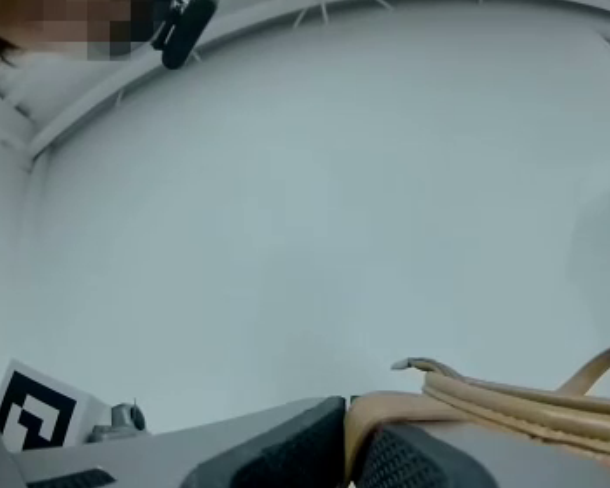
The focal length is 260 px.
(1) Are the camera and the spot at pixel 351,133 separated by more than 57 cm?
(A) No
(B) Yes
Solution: (B) Yes
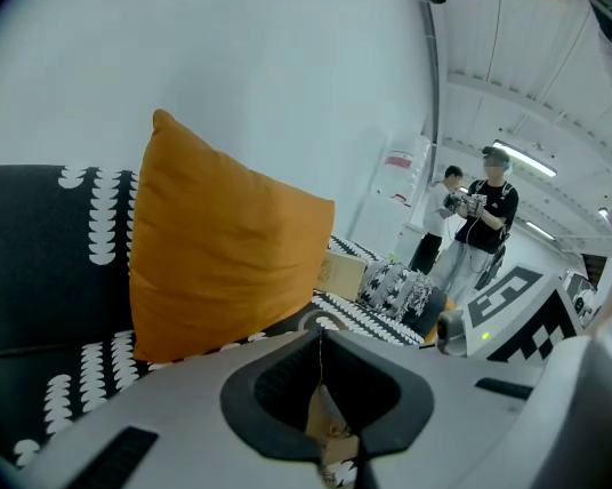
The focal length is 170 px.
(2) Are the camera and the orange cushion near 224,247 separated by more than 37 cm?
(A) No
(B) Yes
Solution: (A) No
